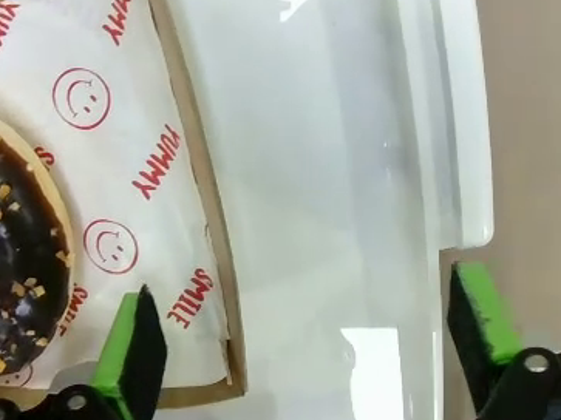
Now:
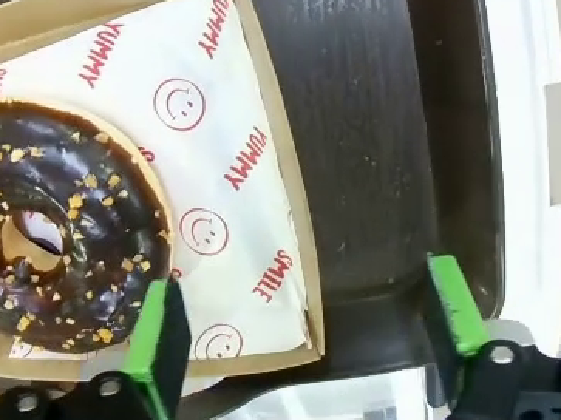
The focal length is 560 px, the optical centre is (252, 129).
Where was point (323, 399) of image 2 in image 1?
out of view
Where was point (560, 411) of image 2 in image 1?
on the gripper
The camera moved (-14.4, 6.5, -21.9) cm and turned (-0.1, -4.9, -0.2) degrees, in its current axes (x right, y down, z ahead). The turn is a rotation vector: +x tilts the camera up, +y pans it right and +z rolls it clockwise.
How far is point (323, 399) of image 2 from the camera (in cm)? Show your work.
In image 1: out of view, so can't triangulate
Estimated depth ≈ 46.1 cm
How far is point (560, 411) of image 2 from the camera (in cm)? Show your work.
In image 1: it moves with the camera, so can't triangulate
Estimated depth ≈ 8.6 cm
